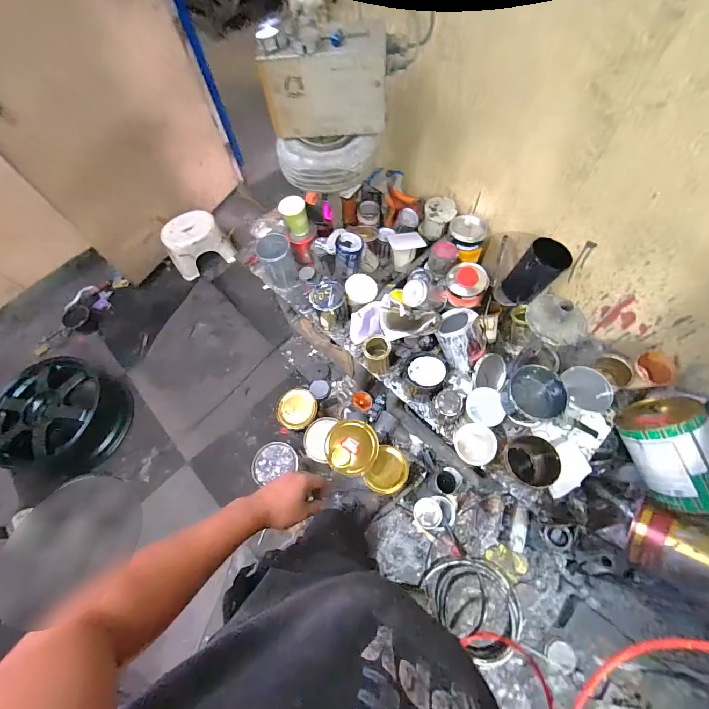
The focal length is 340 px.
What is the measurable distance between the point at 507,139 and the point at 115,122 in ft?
5.96

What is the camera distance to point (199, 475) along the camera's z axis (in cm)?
147.9

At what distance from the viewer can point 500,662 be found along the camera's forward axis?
1.12 m

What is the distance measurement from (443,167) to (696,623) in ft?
4.13

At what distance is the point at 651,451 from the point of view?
30.21 inches

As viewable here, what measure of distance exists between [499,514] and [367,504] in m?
0.50

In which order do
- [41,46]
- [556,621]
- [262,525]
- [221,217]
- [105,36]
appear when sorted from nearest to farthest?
1. [262,525]
2. [556,621]
3. [41,46]
4. [105,36]
5. [221,217]

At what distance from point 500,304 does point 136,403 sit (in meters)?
1.64

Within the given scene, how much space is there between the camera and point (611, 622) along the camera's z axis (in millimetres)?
1123

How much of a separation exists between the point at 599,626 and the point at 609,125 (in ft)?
4.84

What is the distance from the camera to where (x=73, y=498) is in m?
1.50

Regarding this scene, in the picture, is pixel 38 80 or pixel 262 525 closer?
pixel 262 525

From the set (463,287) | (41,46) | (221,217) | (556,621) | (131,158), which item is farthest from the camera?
(221,217)

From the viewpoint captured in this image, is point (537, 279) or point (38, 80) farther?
point (38, 80)

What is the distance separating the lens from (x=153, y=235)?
200.6 centimetres

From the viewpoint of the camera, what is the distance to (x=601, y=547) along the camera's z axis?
0.98 meters

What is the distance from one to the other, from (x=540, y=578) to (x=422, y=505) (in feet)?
1.63

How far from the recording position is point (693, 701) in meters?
1.03

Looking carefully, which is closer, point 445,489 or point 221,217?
point 445,489

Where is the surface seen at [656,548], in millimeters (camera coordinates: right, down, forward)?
(701, 451, 786)

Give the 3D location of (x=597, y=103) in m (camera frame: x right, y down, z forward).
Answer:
(0.450, -0.465, 0.627)

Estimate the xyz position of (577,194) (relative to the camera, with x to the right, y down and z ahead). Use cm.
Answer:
(50.2, -36.1, 76.3)

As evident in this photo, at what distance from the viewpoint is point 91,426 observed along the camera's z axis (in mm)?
1437
